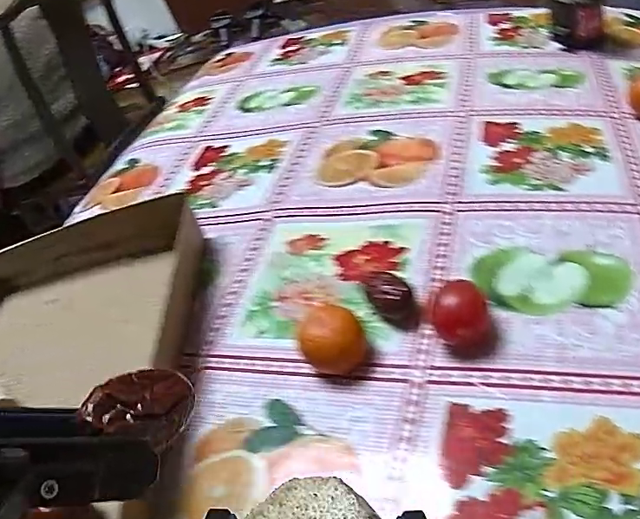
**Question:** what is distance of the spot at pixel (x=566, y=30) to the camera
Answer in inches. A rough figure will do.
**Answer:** Its depth is about 18 in.

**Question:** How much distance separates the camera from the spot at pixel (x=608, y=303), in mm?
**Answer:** 239 mm.

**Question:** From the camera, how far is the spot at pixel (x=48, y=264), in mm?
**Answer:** Around 389 mm.

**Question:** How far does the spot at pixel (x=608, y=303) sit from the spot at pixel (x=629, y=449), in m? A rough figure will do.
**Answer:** approx 0.08 m

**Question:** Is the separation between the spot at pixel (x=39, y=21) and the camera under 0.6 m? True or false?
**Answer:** False

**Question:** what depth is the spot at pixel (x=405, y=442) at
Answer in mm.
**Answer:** It's about 219 mm away.

